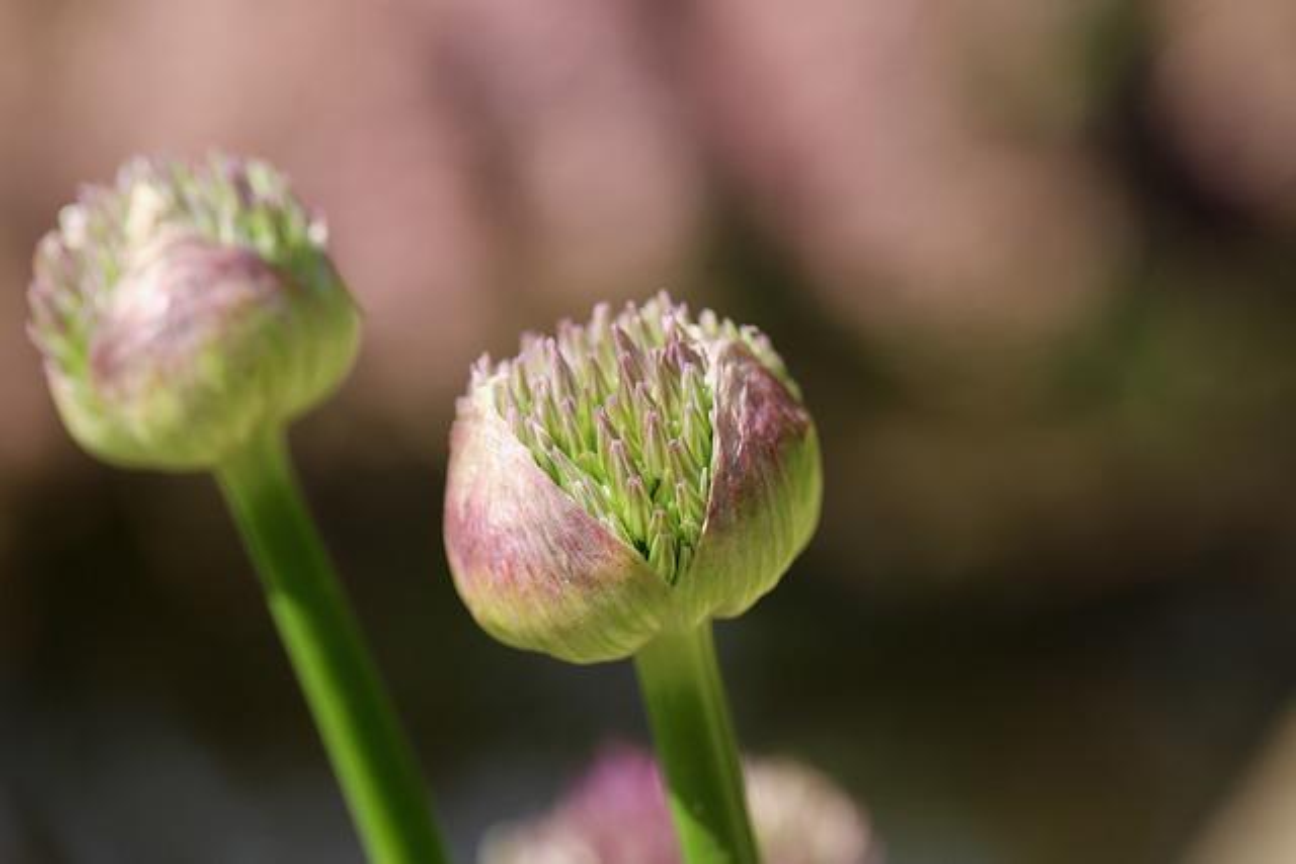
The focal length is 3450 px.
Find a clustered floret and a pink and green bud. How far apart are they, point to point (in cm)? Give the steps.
Clustered floret: pixel (626, 419), depth ≈ 34.7 cm
Pink and green bud: pixel (628, 482), depth ≈ 34.6 cm
Offset across the image ≈ 0.6 cm
Depth offset = 34.7 - 34.6 = 0.1 cm
Total distance = √(offset across the image² + depth offset²) = √(0.6² + 0.1²) = 0.6 cm
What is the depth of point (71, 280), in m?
0.40
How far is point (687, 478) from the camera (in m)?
0.35
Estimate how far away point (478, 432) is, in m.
0.35
